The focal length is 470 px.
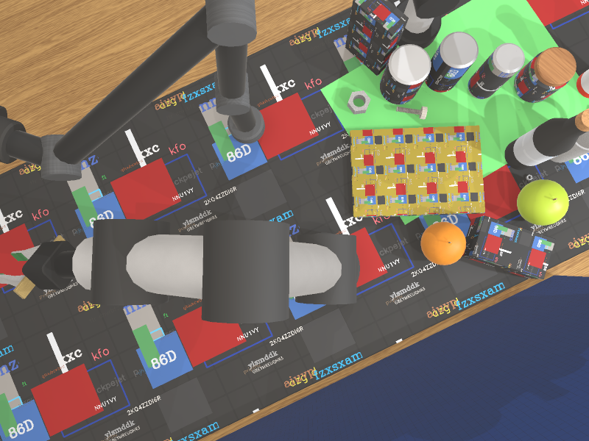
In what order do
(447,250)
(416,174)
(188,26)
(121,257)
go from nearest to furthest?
(188,26) → (121,257) → (447,250) → (416,174)

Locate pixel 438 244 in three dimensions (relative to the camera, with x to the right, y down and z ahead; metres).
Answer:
(0.253, 0.042, 0.827)

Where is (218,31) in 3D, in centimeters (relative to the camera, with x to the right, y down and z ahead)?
(-8.0, -19.8, 49.0)

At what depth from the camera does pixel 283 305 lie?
20.40 inches

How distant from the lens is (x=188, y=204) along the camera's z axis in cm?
91.8

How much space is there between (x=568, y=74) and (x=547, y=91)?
0.136 feet

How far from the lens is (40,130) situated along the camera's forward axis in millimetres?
1735

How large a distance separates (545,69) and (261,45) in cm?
114.2

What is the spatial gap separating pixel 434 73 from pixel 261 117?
0.33m

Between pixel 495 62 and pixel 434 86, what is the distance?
0.13 meters

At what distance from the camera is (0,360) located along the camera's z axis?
90.1 centimetres

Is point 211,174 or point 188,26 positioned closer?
point 188,26

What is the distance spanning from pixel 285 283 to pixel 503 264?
480 millimetres

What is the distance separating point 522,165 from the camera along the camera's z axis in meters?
0.87

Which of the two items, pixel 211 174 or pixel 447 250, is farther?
pixel 211 174

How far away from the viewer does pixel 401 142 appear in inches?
35.65

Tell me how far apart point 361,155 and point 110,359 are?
0.62 metres

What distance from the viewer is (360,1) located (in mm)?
767

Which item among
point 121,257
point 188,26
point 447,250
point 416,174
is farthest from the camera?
point 416,174

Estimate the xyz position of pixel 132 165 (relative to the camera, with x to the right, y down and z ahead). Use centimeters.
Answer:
(-32.1, -11.0, 92.9)

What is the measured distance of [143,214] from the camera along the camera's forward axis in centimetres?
91.9

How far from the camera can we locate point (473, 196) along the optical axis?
89.2 centimetres

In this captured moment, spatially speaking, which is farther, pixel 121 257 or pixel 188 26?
pixel 121 257
